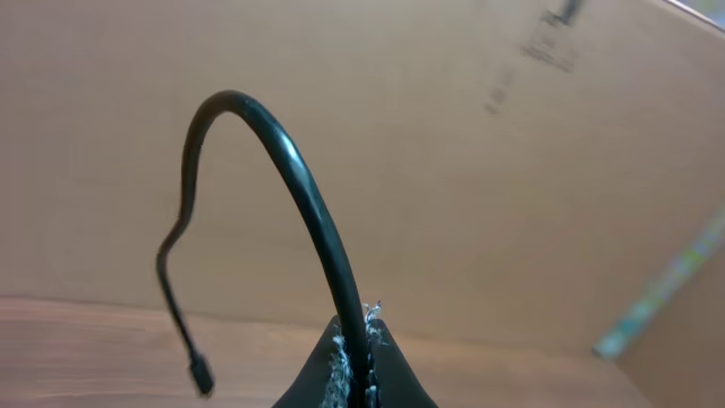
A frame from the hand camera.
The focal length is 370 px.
Please give distance of point [510, 43] from point [211, 159].
Options: 0.24 metres | 0.47 metres
0.47 metres
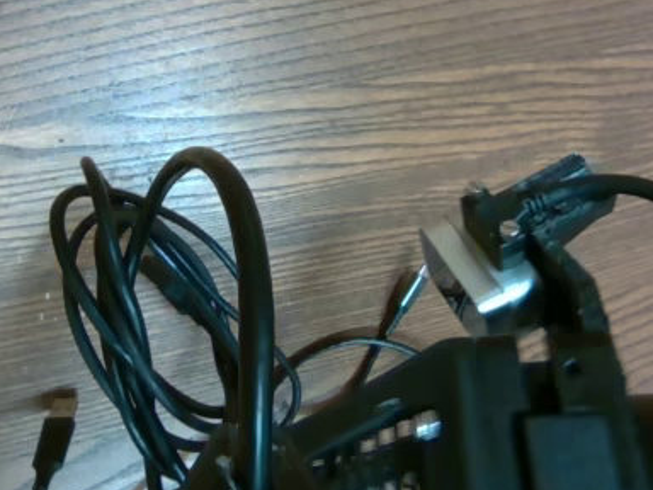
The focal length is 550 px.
Please give distance of point [220, 48] from point [587, 38].
Options: 1.11 metres | 0.25 metres | 0.53 metres
0.25 metres
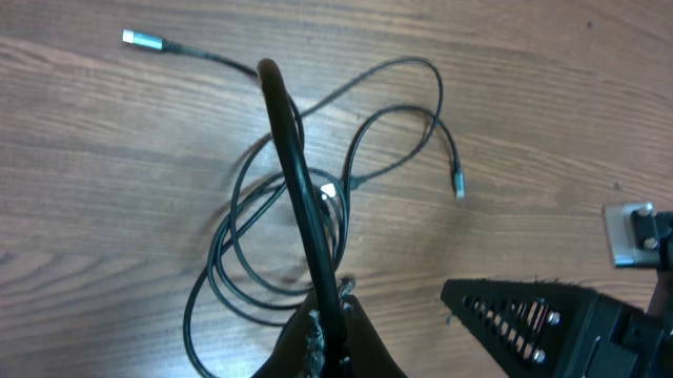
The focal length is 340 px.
Please give distance of point [170, 359] from point [564, 348].
Options: 0.42 metres | 0.30 metres
0.30 metres
